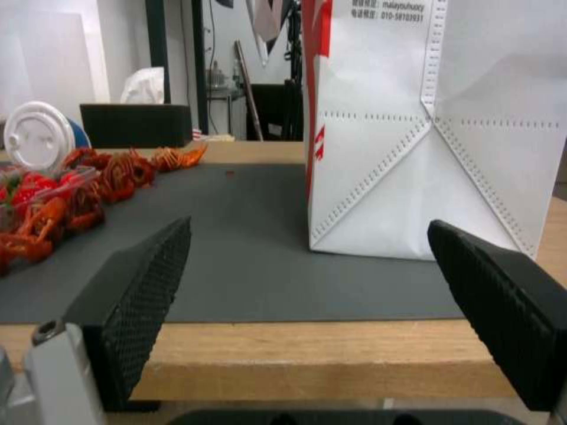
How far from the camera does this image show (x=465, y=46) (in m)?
0.22

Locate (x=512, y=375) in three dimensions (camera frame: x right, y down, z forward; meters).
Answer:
(0.064, 0.034, 0.079)

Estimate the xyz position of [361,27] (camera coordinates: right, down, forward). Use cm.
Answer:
(6.1, -10.8, 22.0)

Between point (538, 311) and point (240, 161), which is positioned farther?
point (240, 161)

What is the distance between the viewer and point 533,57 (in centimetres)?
21.0

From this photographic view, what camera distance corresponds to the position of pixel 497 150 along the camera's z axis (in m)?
0.23

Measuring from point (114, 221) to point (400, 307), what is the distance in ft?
1.02

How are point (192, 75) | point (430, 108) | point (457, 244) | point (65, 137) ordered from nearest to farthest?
point (457, 244) → point (430, 108) → point (65, 137) → point (192, 75)

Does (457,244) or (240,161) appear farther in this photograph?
(240,161)

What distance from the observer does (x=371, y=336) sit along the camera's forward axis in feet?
0.60

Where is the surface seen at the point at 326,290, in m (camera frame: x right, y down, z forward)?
(0.033, 0.045, 0.223)

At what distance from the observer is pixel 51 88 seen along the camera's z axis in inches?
27.88

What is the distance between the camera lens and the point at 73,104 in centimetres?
72.1

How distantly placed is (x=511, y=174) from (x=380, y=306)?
0.14m

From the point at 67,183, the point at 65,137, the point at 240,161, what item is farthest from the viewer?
the point at 240,161

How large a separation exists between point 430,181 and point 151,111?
2.080ft

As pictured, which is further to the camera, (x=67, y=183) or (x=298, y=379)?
(x=67, y=183)

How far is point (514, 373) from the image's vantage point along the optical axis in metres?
0.08

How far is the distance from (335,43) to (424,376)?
18.5 centimetres

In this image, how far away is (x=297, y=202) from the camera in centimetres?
39.2

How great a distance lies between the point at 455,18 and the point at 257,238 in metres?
0.22

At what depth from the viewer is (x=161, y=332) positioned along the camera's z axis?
18.6 cm

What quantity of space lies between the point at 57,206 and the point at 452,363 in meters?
0.33
